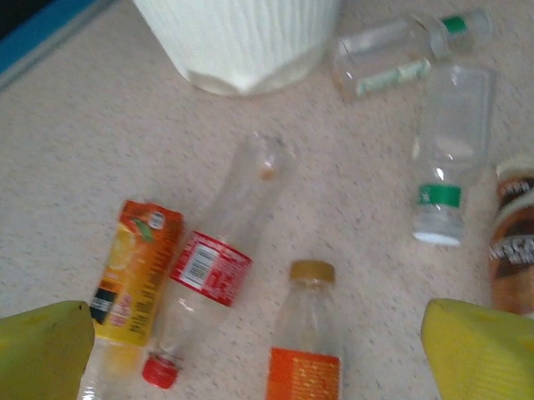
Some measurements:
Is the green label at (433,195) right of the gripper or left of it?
Right.
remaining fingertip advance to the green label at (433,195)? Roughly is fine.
9 inches.
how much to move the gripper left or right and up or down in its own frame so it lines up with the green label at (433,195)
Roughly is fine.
Right by 6 inches / down by 3 inches.
